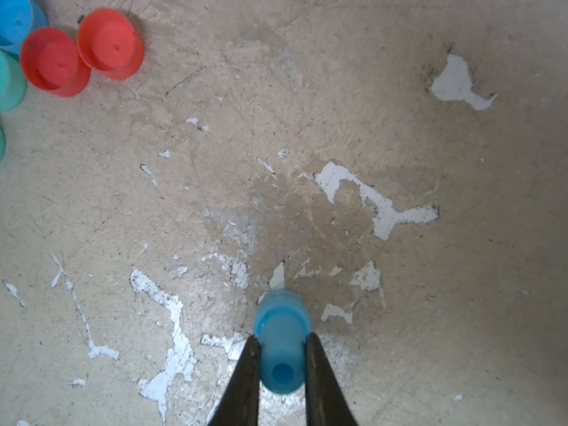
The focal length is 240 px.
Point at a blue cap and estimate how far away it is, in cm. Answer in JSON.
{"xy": [282, 329], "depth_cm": 9.1}
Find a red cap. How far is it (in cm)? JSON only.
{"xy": [54, 68], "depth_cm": 11.3}
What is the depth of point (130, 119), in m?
0.116
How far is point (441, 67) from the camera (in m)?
0.115
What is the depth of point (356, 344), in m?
0.121
